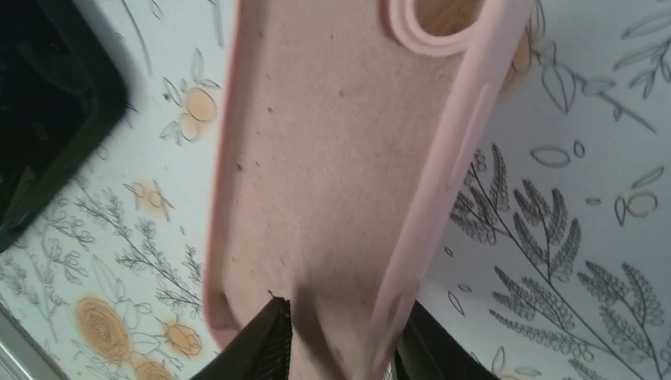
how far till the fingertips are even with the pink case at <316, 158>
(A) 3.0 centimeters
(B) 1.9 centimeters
B
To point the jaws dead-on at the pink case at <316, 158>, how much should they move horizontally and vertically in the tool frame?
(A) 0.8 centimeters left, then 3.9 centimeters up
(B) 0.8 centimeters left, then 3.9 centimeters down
A
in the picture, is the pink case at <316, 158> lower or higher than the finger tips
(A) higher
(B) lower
A
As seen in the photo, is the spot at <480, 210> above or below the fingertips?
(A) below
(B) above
B
